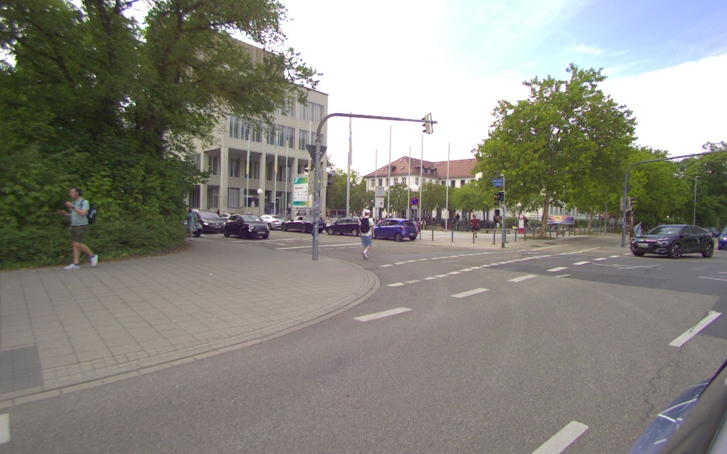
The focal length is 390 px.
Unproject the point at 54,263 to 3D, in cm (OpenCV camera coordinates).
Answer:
(-730, 82, 914)

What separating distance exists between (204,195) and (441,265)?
1785 inches

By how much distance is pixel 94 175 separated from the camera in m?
13.5

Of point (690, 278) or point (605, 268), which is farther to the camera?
point (605, 268)

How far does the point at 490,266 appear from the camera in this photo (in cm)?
1260

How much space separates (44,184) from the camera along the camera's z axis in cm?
999

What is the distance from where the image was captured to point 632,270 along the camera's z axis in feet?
40.3

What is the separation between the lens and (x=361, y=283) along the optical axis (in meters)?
9.28

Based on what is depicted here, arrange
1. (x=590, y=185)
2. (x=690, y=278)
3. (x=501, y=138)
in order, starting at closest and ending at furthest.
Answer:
(x=690, y=278) → (x=501, y=138) → (x=590, y=185)

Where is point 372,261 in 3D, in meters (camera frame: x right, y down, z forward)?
(0.30, 1.18, 13.97)

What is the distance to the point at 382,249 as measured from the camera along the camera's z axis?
18.6 metres

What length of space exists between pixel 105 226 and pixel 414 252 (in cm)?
1162

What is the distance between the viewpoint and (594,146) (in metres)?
24.8

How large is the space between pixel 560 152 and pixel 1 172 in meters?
27.7

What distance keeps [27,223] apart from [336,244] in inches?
521

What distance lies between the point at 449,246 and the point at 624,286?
12.1 metres

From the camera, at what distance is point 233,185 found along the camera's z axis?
54.2m

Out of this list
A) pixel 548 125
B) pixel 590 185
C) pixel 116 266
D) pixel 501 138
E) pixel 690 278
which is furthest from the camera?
pixel 590 185

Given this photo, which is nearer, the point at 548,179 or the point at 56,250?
the point at 56,250

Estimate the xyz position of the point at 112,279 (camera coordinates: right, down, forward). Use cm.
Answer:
(-508, 103, 788)

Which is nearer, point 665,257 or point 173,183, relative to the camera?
point 173,183

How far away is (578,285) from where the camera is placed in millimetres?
9151

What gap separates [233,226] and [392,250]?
1174 centimetres
